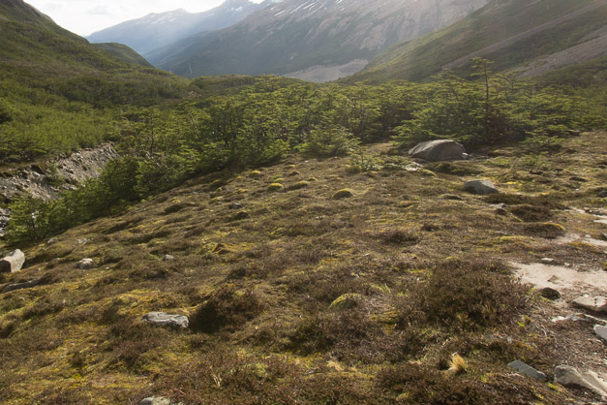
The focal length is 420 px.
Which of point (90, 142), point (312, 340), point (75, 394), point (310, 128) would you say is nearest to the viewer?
point (75, 394)

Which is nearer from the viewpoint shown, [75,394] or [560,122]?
[75,394]

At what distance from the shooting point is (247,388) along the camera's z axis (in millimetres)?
6486

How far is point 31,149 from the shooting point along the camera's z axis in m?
50.7

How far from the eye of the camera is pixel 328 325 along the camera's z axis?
28.0 feet

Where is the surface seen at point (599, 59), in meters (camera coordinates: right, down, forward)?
(49.56, -26.53, 89.39)

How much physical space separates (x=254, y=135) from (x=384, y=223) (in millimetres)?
21300

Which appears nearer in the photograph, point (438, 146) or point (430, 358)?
point (430, 358)

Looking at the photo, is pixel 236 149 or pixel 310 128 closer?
pixel 236 149

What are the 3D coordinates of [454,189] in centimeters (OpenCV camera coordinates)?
(576, -76, 2009)

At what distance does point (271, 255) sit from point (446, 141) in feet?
60.7

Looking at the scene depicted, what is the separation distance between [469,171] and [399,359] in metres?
18.1

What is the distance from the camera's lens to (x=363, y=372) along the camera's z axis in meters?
7.14

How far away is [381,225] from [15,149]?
180 feet

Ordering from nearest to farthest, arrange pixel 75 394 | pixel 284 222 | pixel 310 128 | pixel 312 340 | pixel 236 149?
pixel 75 394 < pixel 312 340 < pixel 284 222 < pixel 236 149 < pixel 310 128

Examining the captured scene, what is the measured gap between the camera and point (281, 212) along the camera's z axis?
17995 millimetres

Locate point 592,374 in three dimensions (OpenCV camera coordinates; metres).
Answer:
(3.58, 2.19, 7.22)

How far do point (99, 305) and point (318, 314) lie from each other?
6121 millimetres

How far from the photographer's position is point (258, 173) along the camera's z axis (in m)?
28.5

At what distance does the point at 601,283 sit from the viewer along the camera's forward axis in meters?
10.7

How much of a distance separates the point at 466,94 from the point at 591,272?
2438cm

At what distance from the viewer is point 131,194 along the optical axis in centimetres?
3082

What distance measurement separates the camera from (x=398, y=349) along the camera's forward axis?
303 inches
